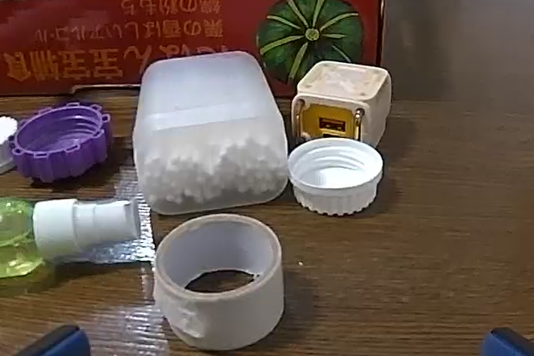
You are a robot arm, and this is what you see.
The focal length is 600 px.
If your gaze crosses the photo side to side and lands on the grey tape roll earlier than the white cap at (68, 228), which edge is it heading toward, left or right? Left.
In a y-up frame laid over the photo, is the y component of the offset vector from the white cap at (68, 228) toward the grey tape roll positive or negative? Negative.
Numbering them 1 and 2 from the left in this photo, which gets number 1, the purple lid or the grey tape roll? The purple lid.
